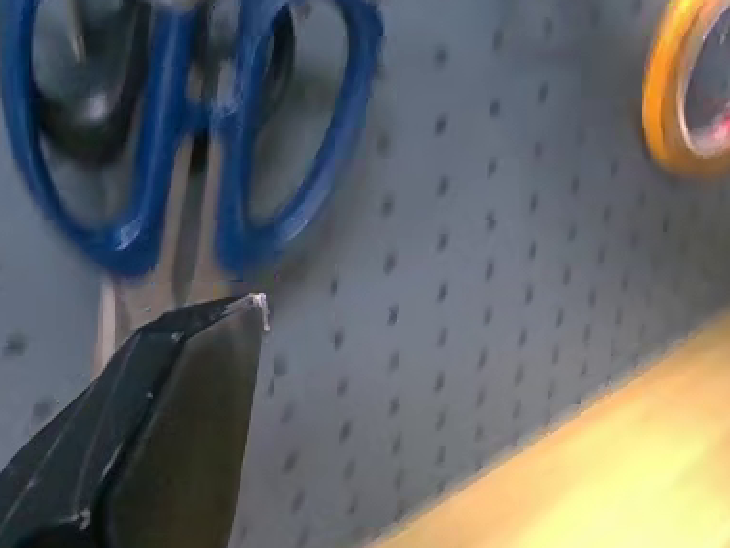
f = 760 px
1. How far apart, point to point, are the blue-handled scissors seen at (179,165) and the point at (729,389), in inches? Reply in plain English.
roughly 13.6 inches
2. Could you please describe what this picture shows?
A dark gripper finger is in front of a grey pegboard where a pair of blue-handled scissors hangs, with a yellow-orange ring at the upper right and a bright, pale yellow surface at the lower right.
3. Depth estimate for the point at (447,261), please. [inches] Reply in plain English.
It's about 11.8 inches away.
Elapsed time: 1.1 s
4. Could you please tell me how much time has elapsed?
1.1 seconds
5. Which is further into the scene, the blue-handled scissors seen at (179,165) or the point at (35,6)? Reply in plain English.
It's the blue-handled scissors seen at (179,165).
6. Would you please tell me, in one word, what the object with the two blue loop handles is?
Scissors
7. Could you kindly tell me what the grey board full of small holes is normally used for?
It is normally used for hanging tools and other items on hooks or pegs.
